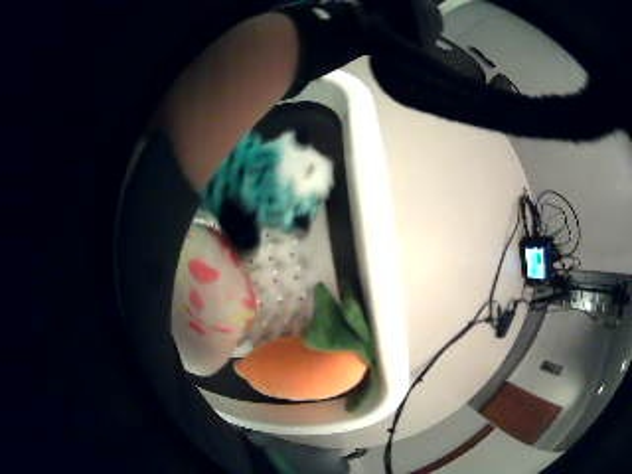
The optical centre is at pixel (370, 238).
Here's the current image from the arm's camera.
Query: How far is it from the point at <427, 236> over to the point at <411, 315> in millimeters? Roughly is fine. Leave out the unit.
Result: 135
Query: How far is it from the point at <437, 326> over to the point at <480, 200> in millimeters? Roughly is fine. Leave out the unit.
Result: 278
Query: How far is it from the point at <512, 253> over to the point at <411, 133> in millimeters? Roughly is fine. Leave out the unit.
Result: 404
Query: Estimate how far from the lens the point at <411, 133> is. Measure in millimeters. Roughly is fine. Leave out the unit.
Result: 254
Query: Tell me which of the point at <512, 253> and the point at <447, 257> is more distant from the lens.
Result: point at <512, 253>
